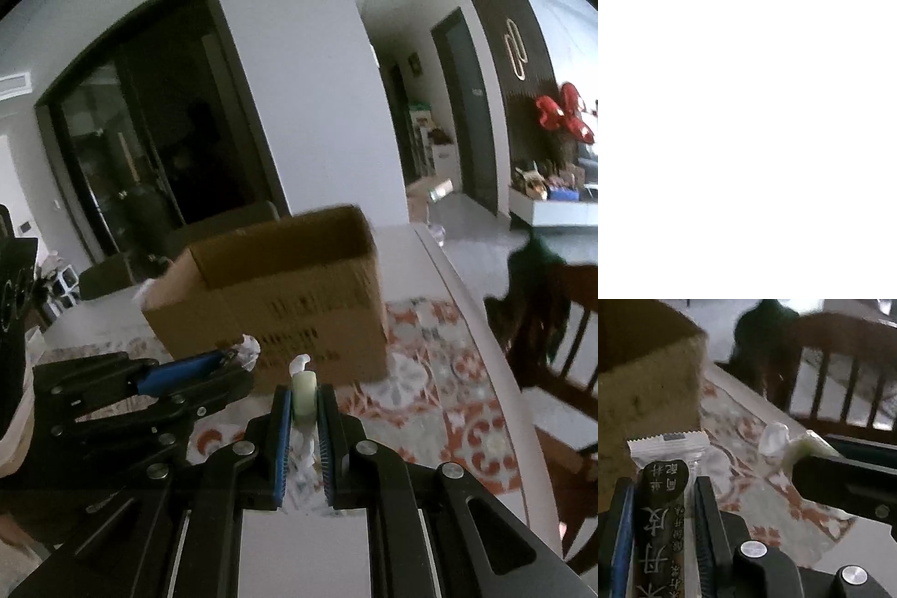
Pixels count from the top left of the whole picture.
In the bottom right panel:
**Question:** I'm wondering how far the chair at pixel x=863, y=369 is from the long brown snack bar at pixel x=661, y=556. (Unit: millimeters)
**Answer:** 510

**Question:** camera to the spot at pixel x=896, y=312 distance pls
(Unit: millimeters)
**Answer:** 1721

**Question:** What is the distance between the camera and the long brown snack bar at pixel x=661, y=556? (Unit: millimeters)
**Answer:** 101

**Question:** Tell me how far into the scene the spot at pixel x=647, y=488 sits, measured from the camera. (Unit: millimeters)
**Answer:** 113

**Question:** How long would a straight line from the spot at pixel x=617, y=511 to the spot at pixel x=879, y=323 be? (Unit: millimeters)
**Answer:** 521

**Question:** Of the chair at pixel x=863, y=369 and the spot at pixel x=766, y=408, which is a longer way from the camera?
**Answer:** chair at pixel x=863, y=369

